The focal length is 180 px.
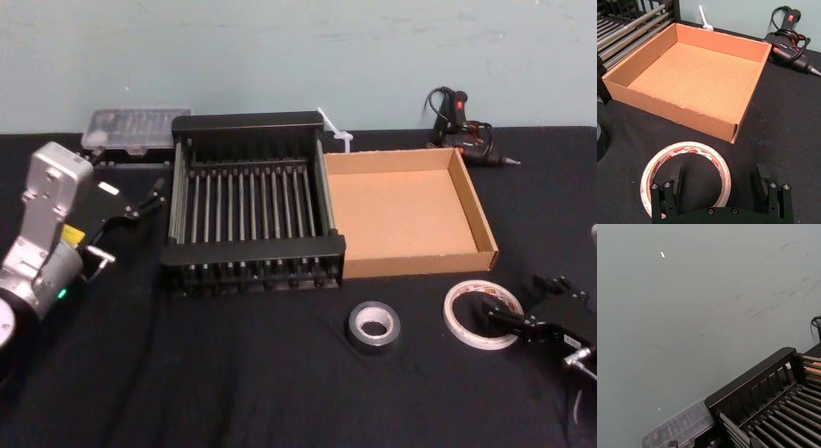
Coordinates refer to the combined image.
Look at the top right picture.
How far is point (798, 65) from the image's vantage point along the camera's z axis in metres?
0.321

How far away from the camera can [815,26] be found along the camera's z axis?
0.363m

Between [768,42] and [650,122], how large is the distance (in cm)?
24.5

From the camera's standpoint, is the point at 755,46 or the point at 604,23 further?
the point at 604,23

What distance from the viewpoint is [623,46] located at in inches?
11.02

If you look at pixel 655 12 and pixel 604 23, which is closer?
pixel 655 12

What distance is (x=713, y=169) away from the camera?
0.207 meters

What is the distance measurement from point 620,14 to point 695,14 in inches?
7.15

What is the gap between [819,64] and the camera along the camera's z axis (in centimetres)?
34.9

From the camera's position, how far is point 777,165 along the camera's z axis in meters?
0.210

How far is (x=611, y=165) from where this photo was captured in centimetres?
21.0

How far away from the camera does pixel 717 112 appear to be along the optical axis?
26.3 centimetres

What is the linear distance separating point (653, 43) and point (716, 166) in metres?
0.245

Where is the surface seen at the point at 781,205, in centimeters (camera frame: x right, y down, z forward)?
(5.8, 7.4, 14.2)

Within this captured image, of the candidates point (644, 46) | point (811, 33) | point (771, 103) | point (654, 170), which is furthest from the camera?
point (811, 33)

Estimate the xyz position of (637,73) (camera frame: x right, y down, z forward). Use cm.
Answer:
(-12.1, -6.5, 31.3)

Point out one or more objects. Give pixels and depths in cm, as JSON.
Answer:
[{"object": "white tape", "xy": [688, 147], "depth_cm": 22.1}, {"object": "glue gun", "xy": [790, 49], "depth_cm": 32.3}]

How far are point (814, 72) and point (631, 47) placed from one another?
1.024ft
